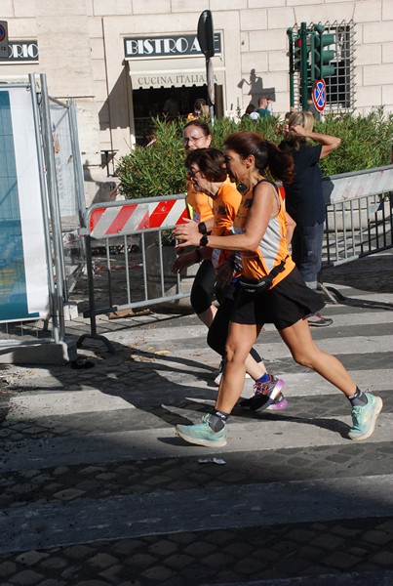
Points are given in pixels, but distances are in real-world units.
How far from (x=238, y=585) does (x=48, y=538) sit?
3.31 ft

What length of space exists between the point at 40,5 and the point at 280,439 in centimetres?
1704

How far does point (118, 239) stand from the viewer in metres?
13.2

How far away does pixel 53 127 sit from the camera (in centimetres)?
895

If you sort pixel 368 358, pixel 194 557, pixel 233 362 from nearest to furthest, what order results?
pixel 194 557 → pixel 233 362 → pixel 368 358

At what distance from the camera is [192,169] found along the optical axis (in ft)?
20.4

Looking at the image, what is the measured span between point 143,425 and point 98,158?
15289 millimetres

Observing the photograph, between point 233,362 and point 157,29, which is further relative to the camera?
point 157,29

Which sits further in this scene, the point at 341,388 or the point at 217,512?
the point at 341,388

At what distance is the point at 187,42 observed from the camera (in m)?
25.2

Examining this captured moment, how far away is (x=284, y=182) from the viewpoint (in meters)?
5.54

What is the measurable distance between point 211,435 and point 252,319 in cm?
70

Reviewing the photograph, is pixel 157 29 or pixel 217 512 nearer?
pixel 217 512

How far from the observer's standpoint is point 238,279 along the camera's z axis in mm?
5555

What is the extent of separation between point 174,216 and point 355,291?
2334mm

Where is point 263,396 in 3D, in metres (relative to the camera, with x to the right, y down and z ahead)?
(0.44, 0.67, 6.12)

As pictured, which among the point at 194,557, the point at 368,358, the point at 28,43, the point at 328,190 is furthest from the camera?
the point at 28,43

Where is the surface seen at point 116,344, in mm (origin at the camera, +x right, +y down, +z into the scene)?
(-701, 449, 8289)

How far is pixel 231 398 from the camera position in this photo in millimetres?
5441

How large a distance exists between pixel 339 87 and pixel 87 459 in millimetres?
22341

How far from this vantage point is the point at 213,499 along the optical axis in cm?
471

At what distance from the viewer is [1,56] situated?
13.3 meters

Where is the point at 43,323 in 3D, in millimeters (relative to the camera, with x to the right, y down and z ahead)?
(-1371, 275, 8461)
